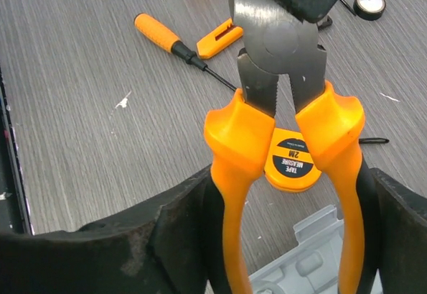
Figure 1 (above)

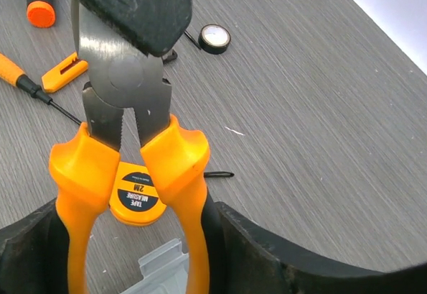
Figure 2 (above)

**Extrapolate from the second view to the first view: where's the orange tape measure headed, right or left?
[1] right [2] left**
1

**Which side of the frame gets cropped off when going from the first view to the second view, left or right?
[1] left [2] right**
1

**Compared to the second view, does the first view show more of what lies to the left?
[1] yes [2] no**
1

